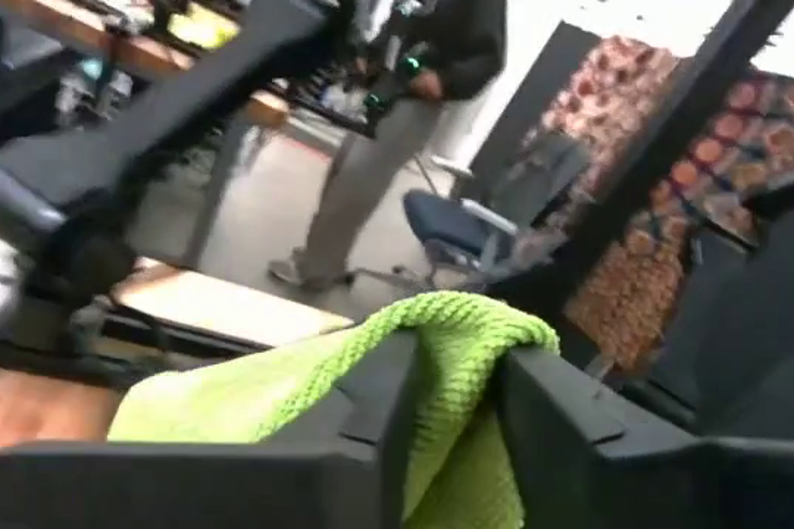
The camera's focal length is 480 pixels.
move needed by the fingertips to reach the green towel at <469, 491>, gripper frame
(in cm)

Getting the fingertips onto the green towel at <469, 491> requires moving 0.2 cm to the right, 2.6 cm down and 1.6 cm back.

